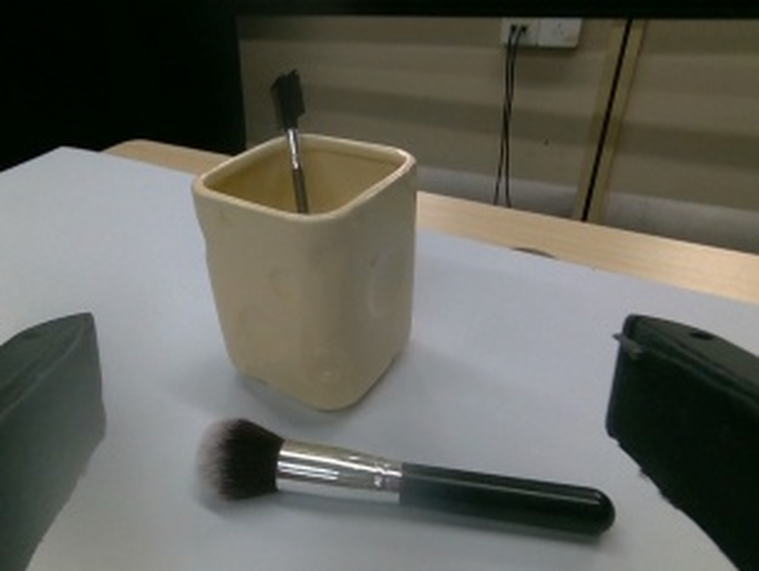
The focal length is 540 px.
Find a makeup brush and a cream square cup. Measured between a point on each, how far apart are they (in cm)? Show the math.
Makeup brush: at (259, 465), depth ≈ 22.0 cm
Cream square cup: at (313, 269), depth ≈ 21.1 cm
Gap across the image ≈ 8.3 cm
Depth gap = 22.0 - 21.1 = 0.9 cm
Total distance = sqrt(gap across the image^2 + depth gap^2) = sqrt(8.3^2 + 0.9^2) = 8.3 cm
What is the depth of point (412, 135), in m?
1.543
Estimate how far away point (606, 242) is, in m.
0.411
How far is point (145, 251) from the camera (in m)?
0.415
